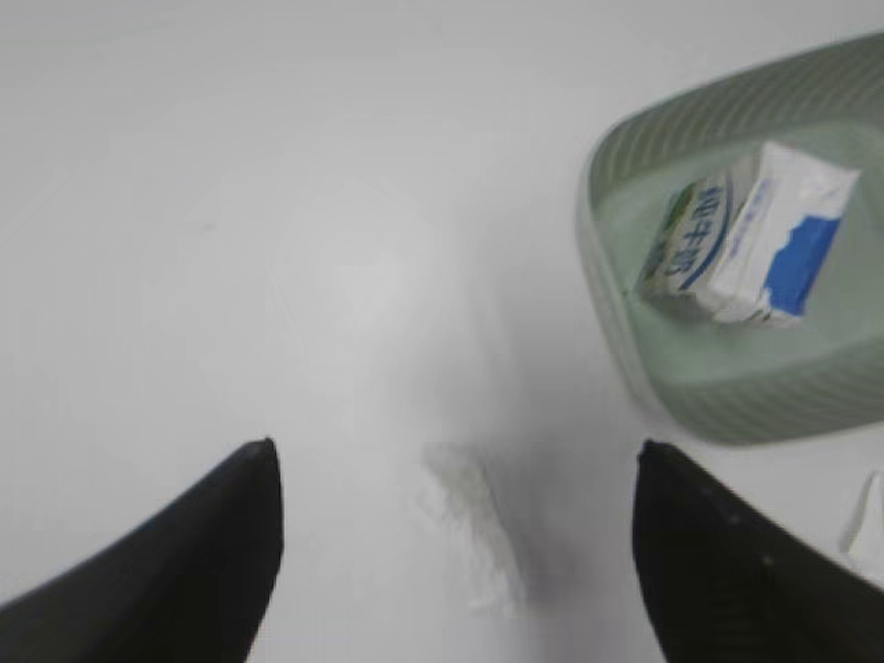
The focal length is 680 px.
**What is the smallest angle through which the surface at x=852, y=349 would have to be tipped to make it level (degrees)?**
4

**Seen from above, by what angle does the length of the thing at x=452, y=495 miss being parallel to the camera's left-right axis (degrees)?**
68

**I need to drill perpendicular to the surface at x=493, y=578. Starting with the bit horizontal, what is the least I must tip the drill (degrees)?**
66

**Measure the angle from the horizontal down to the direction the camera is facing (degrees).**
88

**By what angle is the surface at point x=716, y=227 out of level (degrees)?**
86

